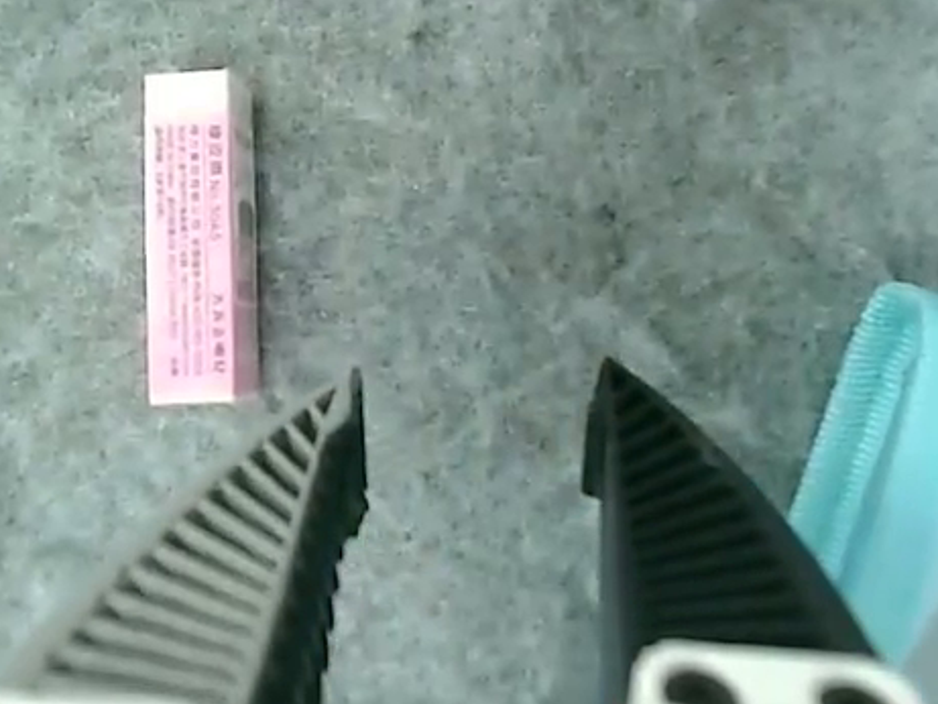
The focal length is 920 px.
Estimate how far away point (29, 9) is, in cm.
17.3
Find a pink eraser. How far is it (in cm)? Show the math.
Position in the image: (198, 239)
Edge pixels: (198, 70), (203, 403)
Size in the image = √((203 − 198)² + (403 − 70)²) = 333 px
Actual size ≈ 6.0 cm
Distance from the camera = focal length × actual size ÷ size in the image = 920 × 6.0 ÷ 333 = 16.6 cm
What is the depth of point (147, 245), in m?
0.167
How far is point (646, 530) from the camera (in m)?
0.098
